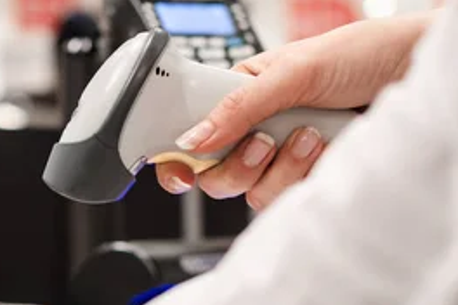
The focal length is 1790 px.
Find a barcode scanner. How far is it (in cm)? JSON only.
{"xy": [151, 120], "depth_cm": 100.7}
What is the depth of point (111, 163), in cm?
99.3
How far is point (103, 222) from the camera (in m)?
1.54
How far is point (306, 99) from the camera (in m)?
1.02
